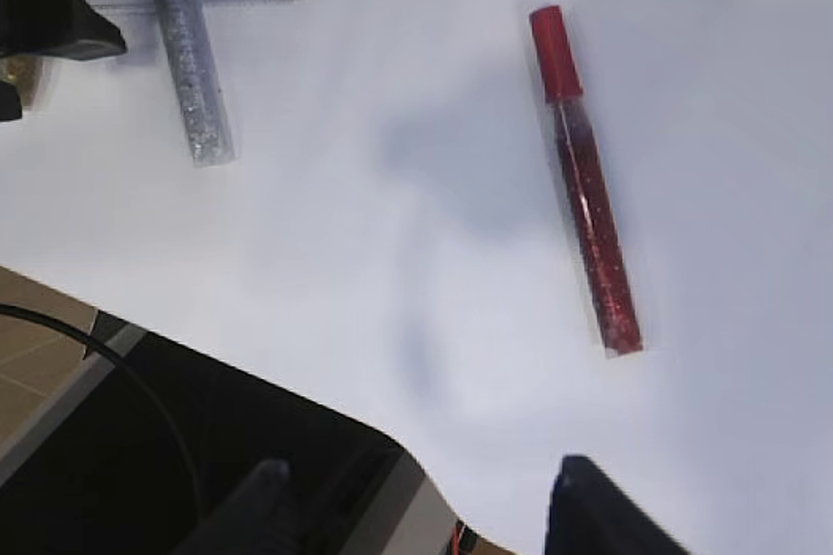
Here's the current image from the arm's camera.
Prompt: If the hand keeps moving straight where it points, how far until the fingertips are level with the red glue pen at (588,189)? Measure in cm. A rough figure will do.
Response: Roughly 18 cm ahead of the tips.

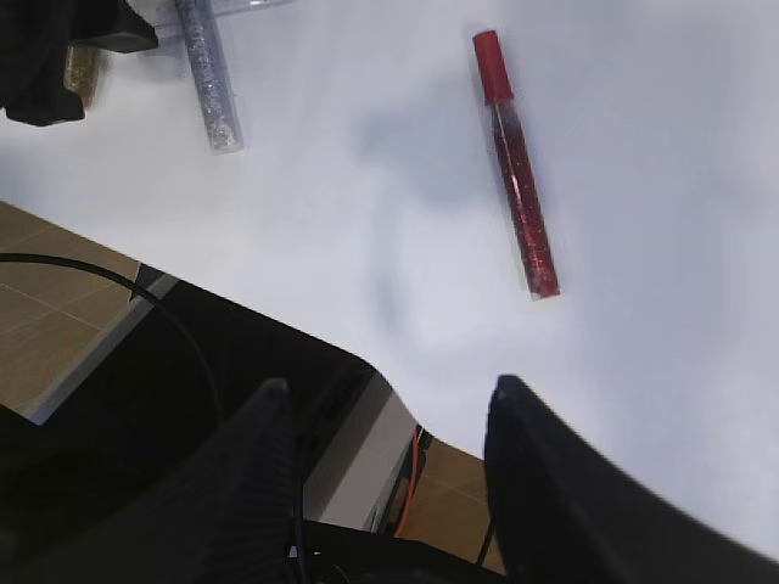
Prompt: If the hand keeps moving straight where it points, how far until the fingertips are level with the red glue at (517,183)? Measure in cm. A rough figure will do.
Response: Roughly 18 cm ahead of the tips.

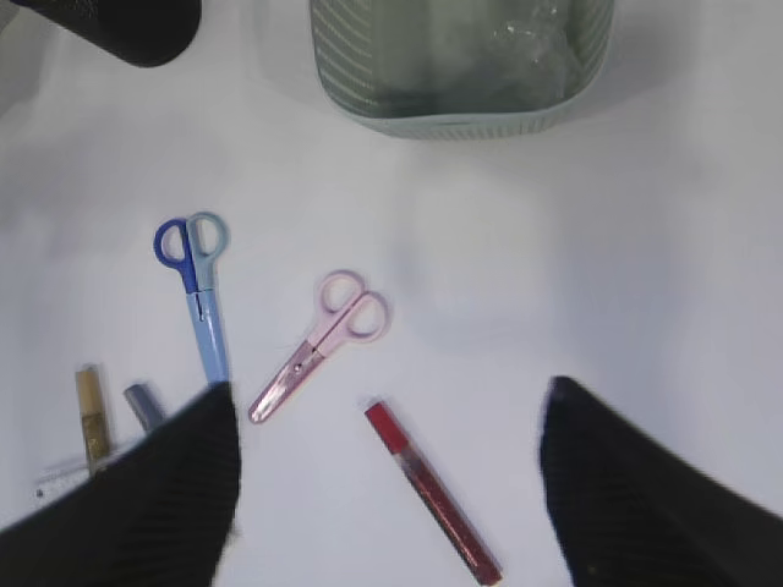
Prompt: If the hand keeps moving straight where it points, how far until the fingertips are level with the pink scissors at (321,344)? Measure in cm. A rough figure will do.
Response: Roughly 24 cm ahead of the tips.

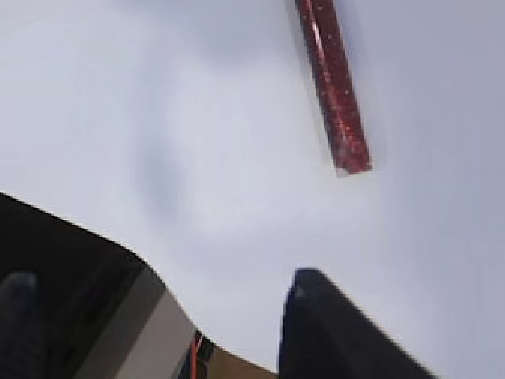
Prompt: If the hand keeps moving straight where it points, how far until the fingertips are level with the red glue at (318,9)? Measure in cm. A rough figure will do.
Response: Roughly 18 cm ahead of the tips.

